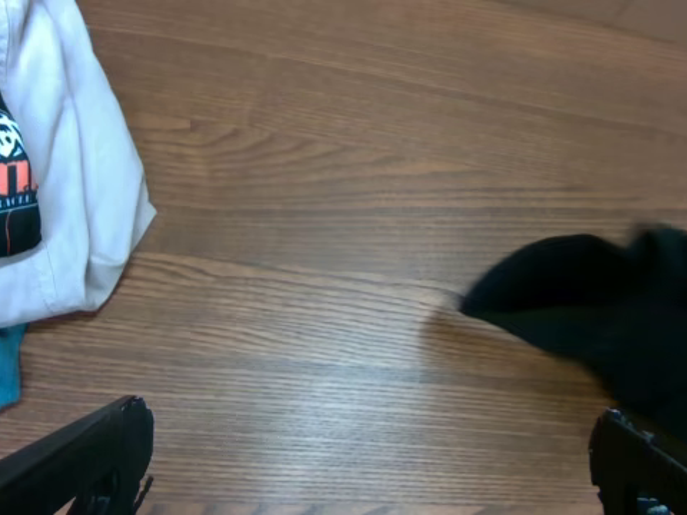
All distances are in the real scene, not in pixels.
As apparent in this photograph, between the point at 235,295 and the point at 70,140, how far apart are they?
5.75 inches

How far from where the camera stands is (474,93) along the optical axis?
0.47 meters

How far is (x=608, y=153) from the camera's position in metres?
0.47

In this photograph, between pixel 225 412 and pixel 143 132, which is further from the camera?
pixel 143 132

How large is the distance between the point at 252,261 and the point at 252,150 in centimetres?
10.0

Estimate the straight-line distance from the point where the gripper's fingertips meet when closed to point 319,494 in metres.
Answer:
0.24

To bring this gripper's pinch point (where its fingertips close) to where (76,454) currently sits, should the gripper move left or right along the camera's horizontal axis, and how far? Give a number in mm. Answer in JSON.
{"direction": "left", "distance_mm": 47}

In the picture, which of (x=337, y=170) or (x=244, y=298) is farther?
(x=337, y=170)

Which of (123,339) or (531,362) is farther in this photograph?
(531,362)

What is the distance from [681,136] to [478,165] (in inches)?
10.87

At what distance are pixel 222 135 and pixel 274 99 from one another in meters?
0.06

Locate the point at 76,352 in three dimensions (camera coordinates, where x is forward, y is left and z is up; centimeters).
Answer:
(30.9, 17.1, -6.1)

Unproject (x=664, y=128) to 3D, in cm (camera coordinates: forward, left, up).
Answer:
(50.6, -36.9, 14.9)

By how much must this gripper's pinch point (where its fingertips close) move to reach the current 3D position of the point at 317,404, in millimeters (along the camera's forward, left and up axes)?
(227, 23, -67)

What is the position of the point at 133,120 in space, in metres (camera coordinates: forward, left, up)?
(0.385, 0.168, 0.110)

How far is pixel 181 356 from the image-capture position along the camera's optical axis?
1.047 feet

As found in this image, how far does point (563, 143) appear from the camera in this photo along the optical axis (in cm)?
46.5

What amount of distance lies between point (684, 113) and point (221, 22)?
0.53 metres

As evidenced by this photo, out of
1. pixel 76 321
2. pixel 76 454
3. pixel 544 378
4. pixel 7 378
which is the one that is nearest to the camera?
pixel 76 454

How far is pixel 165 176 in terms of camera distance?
0.37 metres

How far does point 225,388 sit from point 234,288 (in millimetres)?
71

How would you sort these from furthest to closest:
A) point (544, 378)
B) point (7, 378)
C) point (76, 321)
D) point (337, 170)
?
point (337, 170)
point (544, 378)
point (76, 321)
point (7, 378)

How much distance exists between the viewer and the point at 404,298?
365 millimetres

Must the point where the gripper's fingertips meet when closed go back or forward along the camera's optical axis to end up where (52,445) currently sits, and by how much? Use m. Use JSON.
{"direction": "back", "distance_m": 0.022}

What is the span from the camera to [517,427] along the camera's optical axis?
13.39 inches

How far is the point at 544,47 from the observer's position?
519mm

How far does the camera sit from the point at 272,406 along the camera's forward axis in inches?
12.47
